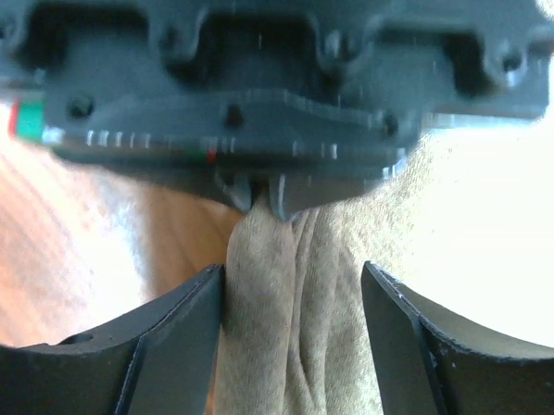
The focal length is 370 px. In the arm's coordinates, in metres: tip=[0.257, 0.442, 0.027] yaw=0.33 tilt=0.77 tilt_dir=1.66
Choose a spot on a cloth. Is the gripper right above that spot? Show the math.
Cloth: pixel (484, 204)
Where the gripper would land: (292, 271)
Gap right in the image: about 0.097 m
Gap up in the image: about 0.026 m
Image right, in the arm's axes = (cos(yaw), sin(yaw)) = (cos(0.33), sin(0.33)) = (0.946, 0.324)
Image up, in the arm's axes = (-sin(yaw), cos(yaw)) = (-0.324, 0.946)
Move = gap right * image right + gap up * image up = 0.097 * (0.946, 0.324) + 0.026 * (-0.324, 0.946) = (0.083, 0.056) m
Goal = tip + move = (0.257, 0.442) + (0.083, 0.056) = (0.340, 0.498) m
Distance to move = sqrt(0.083^2 + 0.056^2) = 0.100 m
Lined up (within 0.02 m)? 0.100 >= 0.02, so no
